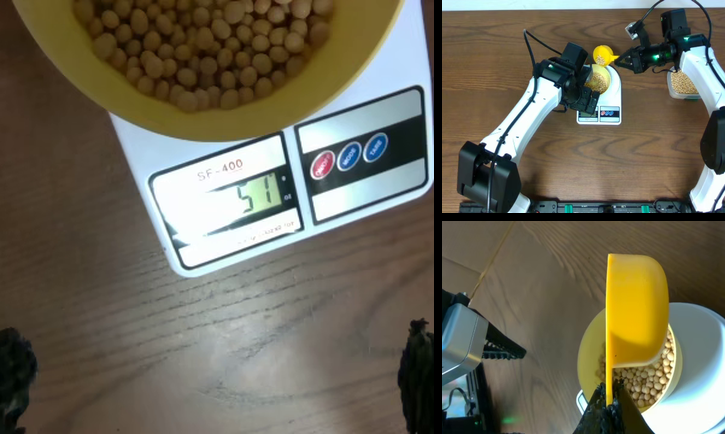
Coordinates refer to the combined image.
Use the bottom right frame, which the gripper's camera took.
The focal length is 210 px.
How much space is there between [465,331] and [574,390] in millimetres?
246

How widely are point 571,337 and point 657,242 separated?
21.8 cm

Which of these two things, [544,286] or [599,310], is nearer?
[599,310]

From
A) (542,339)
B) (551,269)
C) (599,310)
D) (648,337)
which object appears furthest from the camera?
(551,269)

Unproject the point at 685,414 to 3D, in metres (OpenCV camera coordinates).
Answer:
(0.098, 0.083, 0.187)

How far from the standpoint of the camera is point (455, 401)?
1.866ft

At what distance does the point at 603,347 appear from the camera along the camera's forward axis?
262 mm

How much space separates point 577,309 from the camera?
402 millimetres

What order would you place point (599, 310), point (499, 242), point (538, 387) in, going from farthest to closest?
1. point (499, 242)
2. point (538, 387)
3. point (599, 310)

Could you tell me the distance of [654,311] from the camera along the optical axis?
0.098 meters

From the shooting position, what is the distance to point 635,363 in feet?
0.329

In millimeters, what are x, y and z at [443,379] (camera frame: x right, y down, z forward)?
(-92, 34, 145)

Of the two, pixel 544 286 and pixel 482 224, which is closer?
pixel 544 286

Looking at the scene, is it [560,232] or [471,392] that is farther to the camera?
[471,392]

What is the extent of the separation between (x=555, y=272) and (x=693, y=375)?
1.272ft

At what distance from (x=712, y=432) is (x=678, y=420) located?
32 millimetres

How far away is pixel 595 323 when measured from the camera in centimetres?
24.6

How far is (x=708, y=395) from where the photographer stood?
177 mm

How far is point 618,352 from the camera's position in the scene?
0.097 metres

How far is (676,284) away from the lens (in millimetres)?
269

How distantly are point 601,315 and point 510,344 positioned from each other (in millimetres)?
109

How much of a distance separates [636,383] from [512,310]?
1.533 ft

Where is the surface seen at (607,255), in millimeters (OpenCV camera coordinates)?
(45, -134, 382)
